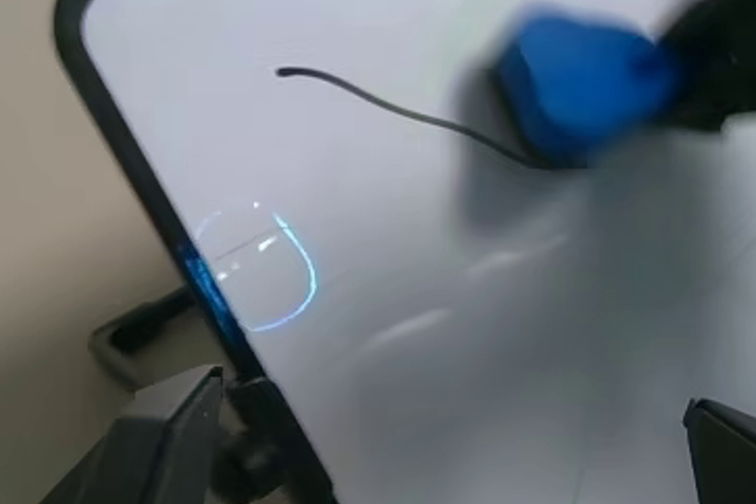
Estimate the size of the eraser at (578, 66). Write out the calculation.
Actual size ≈ 3.5 cm
Edges: (543, 9), (620, 135)
Apparent size = √((620 − 543)² + (135 − 9)²) = 148 px
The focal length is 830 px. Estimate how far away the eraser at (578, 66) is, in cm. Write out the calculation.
Depth = focal length × actual size / apparent size = 830 × 3.5 / 148 = 19.6 cm
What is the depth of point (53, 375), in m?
0.265
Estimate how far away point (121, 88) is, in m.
0.151
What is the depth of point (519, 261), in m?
0.206
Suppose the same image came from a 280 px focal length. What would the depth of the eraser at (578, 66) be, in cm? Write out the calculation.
Depth = focal length × actual size / apparent size = 280 × 3.5 / 148 = 6.6 cm
